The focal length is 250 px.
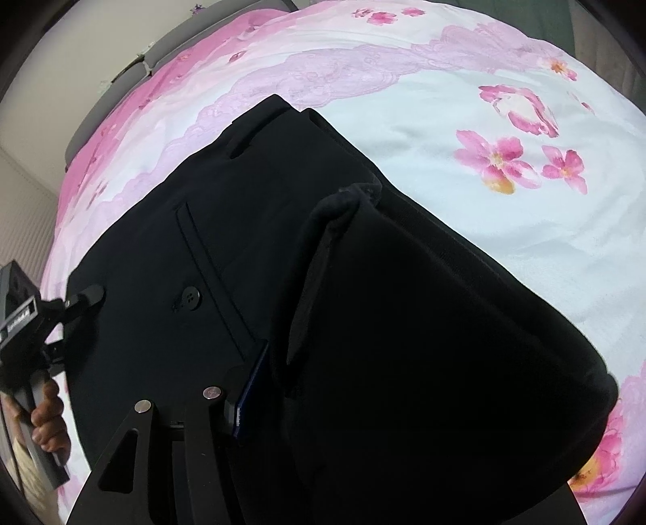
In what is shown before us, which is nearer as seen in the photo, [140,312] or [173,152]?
[140,312]

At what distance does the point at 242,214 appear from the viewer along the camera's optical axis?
0.119 metres

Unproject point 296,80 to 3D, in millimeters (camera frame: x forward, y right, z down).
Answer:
(174, -28, -179)

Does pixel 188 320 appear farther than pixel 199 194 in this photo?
No

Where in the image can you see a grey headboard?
(108, 106)

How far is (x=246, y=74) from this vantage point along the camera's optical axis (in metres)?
0.212

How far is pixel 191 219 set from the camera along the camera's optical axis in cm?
12.8

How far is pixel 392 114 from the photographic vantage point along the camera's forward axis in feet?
0.443

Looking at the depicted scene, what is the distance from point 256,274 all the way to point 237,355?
0.038 metres

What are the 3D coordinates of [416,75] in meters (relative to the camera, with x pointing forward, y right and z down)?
(0.142, 0.072, -0.161)

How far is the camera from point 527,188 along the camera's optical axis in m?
0.098

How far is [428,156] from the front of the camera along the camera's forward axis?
121 millimetres

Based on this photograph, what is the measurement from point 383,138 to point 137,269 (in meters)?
0.181

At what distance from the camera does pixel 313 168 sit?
114mm

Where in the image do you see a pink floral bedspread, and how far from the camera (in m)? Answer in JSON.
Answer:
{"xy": [444, 170], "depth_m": 0.116}

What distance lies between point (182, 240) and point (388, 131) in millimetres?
140

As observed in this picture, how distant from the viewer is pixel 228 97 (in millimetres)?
203

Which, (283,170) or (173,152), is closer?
(283,170)

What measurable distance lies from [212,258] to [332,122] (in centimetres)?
11.8
